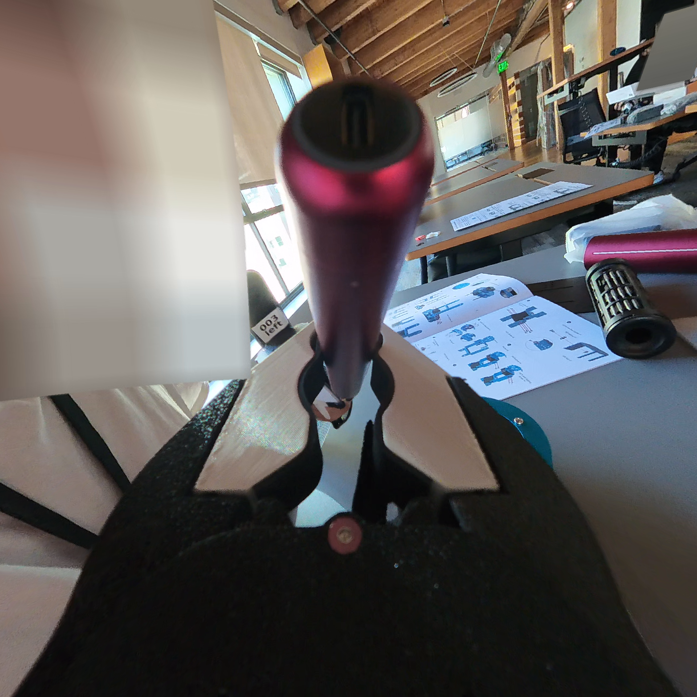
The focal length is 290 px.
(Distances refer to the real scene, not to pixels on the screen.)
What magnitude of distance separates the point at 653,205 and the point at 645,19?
7.23 m

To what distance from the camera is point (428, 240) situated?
1.18m

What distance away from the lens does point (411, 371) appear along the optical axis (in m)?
0.10

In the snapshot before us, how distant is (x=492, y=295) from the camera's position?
21.81 inches

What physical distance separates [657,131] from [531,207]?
1.96 metres

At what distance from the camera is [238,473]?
66 mm

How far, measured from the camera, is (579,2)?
4.85 metres

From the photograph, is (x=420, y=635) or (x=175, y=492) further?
(x=175, y=492)

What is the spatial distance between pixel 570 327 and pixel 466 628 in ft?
1.61

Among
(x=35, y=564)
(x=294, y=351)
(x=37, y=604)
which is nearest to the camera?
(x=294, y=351)

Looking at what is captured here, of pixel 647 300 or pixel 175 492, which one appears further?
pixel 647 300

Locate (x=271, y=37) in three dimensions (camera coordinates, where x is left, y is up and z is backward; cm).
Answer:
(85.4, 345.4, -325.3)

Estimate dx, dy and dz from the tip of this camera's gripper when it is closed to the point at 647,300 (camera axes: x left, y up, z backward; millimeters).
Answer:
(-344, 40, -183)

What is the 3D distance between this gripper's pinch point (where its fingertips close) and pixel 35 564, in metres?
0.30

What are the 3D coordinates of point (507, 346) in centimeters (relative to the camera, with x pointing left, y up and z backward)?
(-23.9, 0.4, -44.0)

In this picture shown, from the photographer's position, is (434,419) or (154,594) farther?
(434,419)

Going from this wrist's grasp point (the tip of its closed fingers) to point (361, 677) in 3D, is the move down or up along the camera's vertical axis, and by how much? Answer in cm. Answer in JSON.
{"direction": "down", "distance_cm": 5.7}

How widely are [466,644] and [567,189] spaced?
138.8 centimetres

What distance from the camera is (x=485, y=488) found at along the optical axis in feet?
0.21

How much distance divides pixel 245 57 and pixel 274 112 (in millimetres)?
465

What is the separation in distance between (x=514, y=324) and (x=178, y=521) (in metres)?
0.52

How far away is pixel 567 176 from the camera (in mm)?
1200

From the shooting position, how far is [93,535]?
0.848ft

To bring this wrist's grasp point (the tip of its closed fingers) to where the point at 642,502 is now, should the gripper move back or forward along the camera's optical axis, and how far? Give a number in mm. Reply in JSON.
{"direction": "forward", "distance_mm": 70}

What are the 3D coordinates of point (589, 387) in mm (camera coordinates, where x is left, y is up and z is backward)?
(-269, -43, -326)

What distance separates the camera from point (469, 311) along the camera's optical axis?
55.1 centimetres

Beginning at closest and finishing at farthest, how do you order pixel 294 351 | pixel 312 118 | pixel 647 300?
pixel 312 118
pixel 294 351
pixel 647 300
